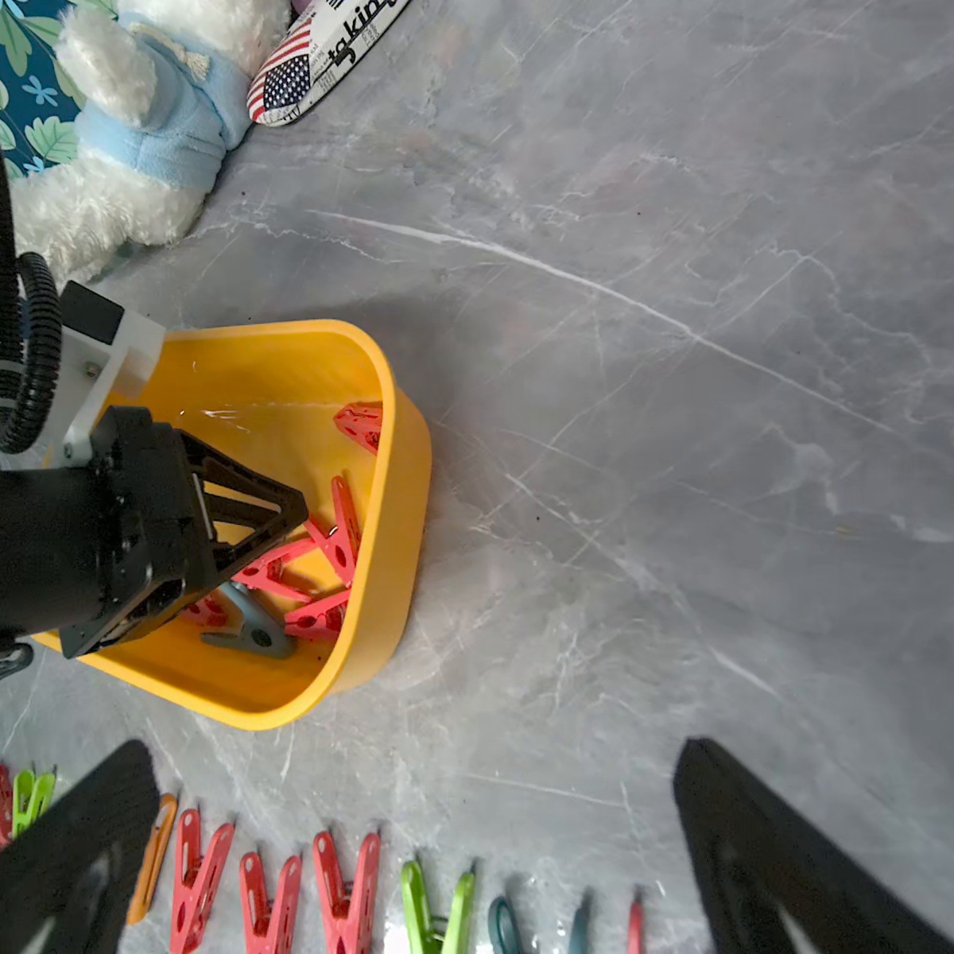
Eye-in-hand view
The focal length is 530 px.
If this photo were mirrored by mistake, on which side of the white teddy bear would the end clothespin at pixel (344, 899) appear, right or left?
left

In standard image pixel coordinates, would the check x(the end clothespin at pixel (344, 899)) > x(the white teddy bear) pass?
yes

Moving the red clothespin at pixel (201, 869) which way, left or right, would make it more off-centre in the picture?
left

